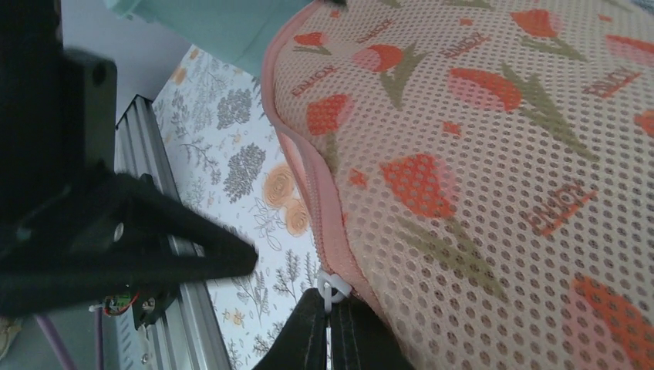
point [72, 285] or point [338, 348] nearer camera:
Point [338, 348]
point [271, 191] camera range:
11.7 in
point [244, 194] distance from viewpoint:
12.6 in
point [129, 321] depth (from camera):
14.5 in
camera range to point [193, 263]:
4.4 in
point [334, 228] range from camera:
3.6 in
